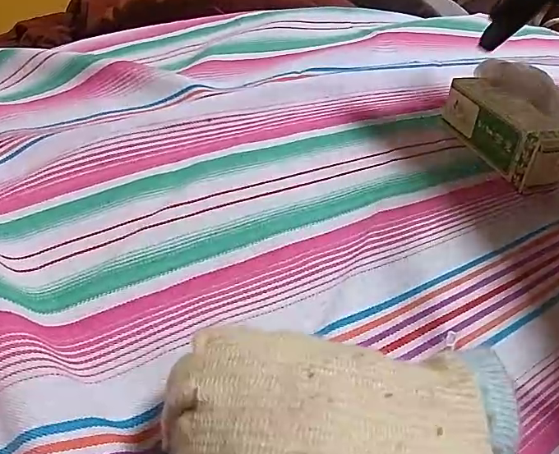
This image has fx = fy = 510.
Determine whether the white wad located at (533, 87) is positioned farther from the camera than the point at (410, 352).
Yes
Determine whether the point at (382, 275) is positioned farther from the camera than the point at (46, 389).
Yes
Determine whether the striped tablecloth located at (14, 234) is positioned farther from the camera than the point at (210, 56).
No
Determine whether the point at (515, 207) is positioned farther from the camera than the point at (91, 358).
Yes
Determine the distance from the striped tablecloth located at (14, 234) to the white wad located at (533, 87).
Approx. 265 millimetres
